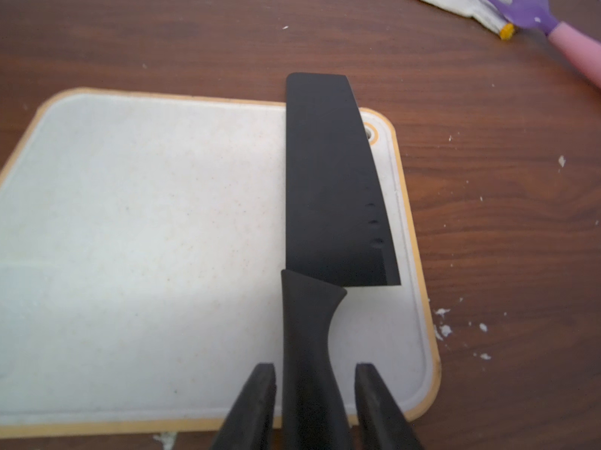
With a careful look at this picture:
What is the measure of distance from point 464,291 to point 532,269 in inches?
2.25

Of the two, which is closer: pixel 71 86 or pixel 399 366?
pixel 399 366

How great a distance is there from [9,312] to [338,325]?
0.569ft

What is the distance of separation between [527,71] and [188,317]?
404 millimetres

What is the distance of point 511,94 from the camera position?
0.26 m

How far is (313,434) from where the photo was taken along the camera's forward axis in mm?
61

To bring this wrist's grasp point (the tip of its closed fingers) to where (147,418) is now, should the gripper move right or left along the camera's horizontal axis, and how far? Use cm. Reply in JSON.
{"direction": "left", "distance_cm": 7.3}

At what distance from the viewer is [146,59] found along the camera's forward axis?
0.24 metres

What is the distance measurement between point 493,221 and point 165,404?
235 mm

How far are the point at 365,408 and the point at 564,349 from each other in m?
0.17

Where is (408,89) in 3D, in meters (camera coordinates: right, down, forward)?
(0.106, -0.125, 0.247)

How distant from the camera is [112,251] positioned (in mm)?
150

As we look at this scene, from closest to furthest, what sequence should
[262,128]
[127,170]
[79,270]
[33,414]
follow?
[33,414]
[79,270]
[127,170]
[262,128]

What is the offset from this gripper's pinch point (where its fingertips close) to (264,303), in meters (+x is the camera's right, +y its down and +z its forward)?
(-0.022, -0.009, 0.050)

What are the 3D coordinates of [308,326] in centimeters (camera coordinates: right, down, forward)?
(0.5, 4.9, 13.1)

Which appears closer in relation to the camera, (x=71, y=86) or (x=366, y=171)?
(x=366, y=171)

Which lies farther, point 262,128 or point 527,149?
point 527,149

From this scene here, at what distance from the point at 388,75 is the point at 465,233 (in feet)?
0.55

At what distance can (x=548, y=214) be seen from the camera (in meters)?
0.20

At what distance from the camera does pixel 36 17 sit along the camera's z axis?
250 mm

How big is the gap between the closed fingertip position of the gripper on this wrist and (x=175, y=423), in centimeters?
7.5

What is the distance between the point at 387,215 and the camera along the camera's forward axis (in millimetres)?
177

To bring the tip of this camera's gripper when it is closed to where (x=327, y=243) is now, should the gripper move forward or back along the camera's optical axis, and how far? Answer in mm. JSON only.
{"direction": "forward", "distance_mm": 61}

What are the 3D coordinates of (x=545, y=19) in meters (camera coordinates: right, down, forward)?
(0.279, -0.220, 0.284)

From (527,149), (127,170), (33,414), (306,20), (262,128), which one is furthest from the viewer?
(306,20)

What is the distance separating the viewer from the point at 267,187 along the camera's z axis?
17.7cm

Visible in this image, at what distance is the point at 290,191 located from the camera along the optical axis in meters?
0.17
